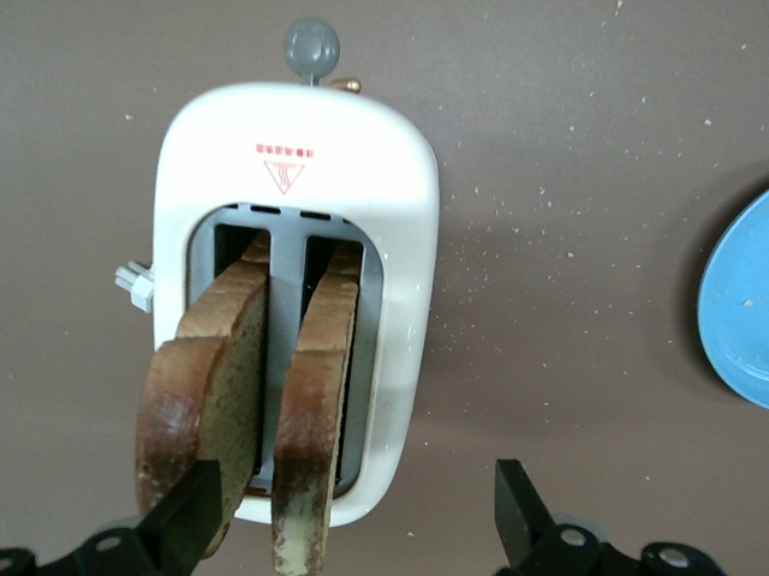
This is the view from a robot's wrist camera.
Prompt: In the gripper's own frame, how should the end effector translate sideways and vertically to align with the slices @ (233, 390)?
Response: 0.051 m left, then 0.021 m up

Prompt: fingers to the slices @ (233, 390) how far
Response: 0.060 m

